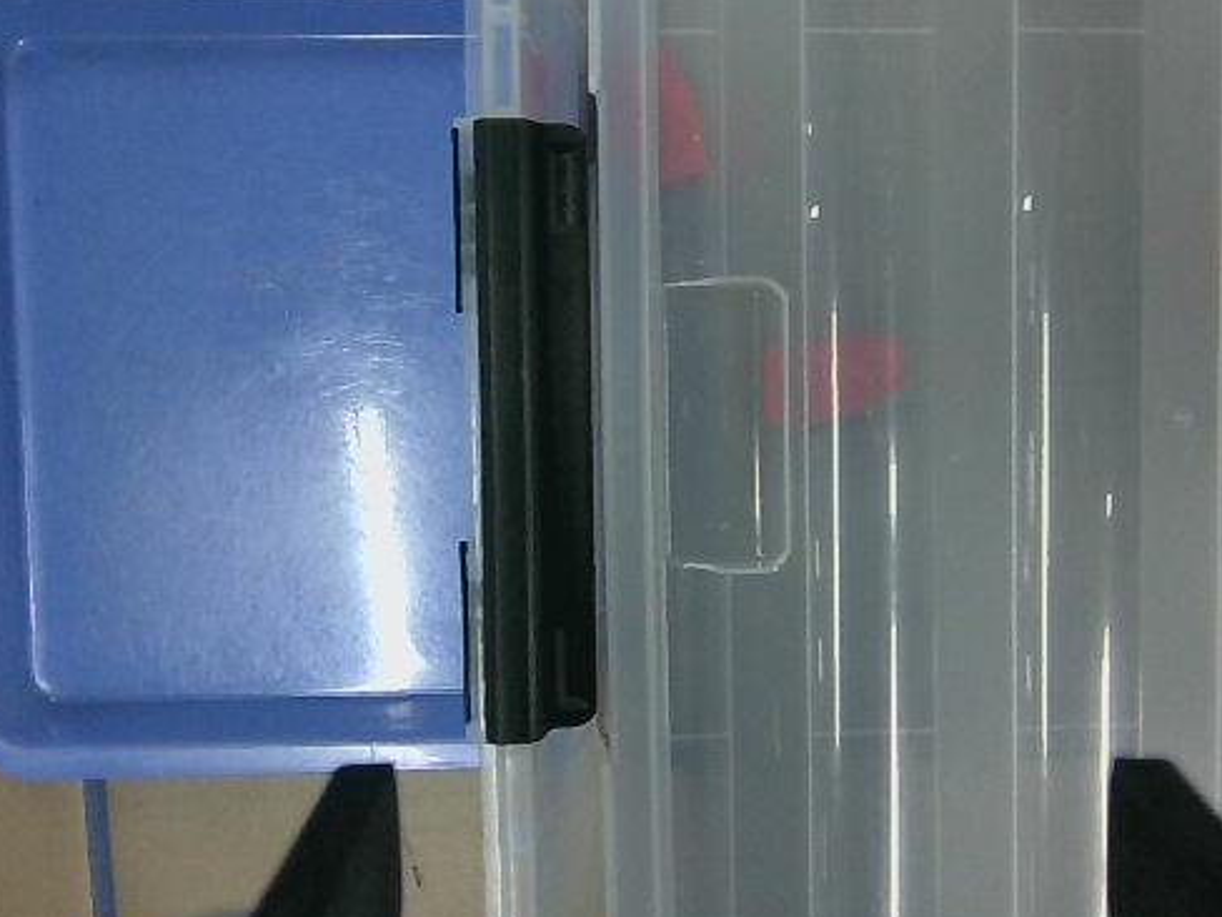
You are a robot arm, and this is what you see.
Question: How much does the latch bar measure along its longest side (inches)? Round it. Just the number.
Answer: 7

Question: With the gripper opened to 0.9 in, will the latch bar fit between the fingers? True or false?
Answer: False

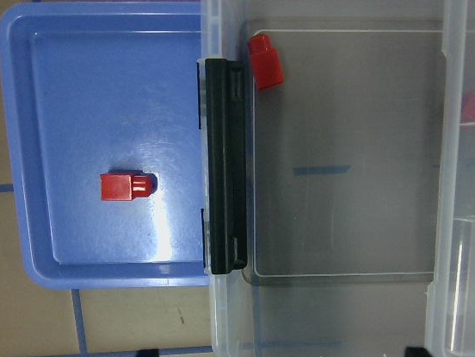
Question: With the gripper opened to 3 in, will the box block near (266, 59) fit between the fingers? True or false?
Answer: True

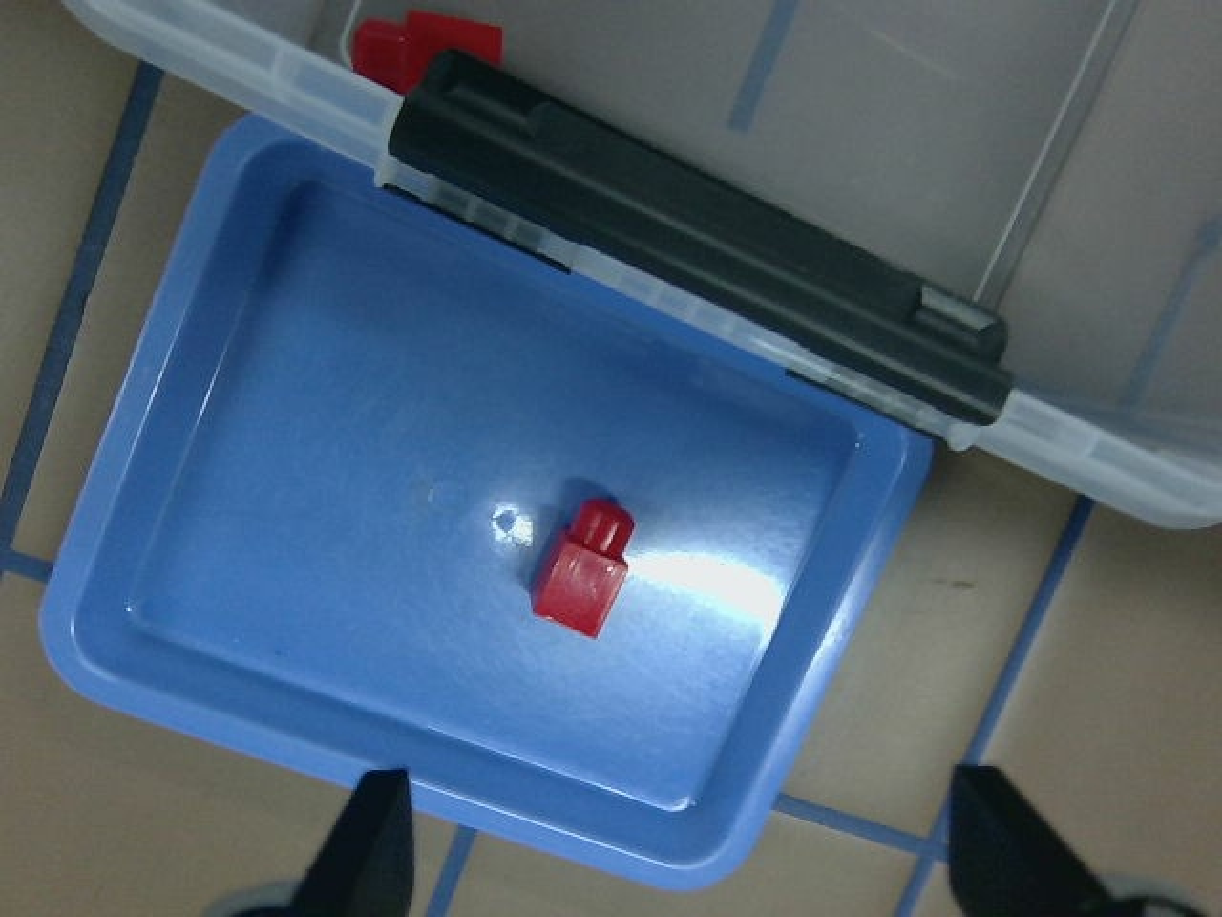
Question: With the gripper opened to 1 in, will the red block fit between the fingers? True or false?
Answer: False

